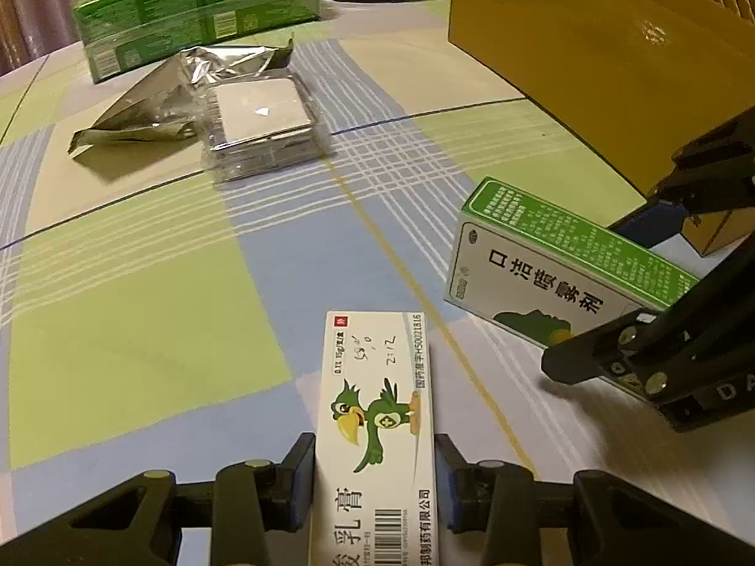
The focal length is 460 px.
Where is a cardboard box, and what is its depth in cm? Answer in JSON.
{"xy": [373, 514], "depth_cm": 13.3}
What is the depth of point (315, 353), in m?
0.199
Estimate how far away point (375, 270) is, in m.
0.226
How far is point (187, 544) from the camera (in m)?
0.145
